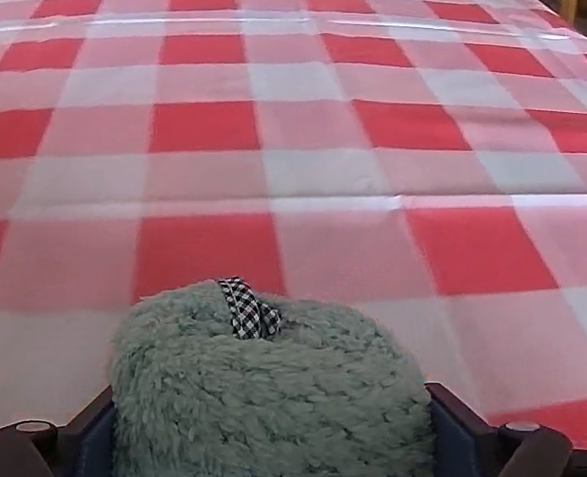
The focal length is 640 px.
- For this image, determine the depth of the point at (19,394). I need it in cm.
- About 17.5 cm.
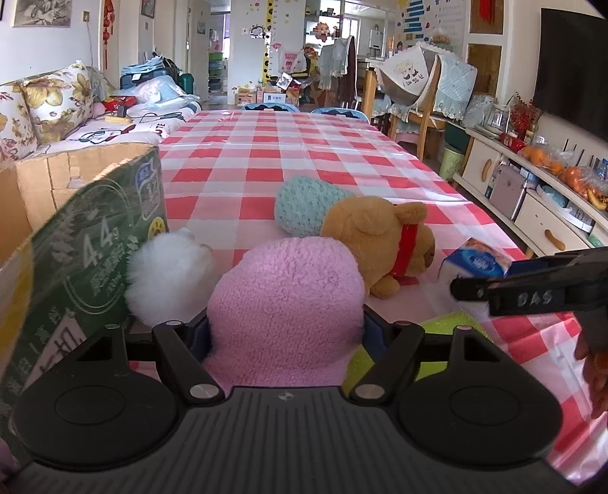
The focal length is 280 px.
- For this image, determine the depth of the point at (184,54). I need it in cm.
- About 323.2 cm.
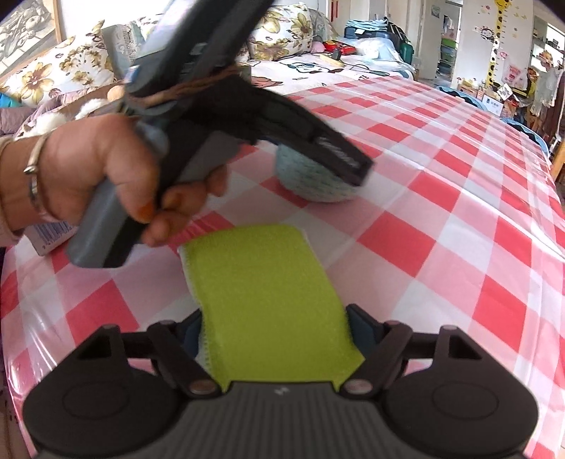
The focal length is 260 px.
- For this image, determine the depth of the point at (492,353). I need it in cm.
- About 12.5 cm.
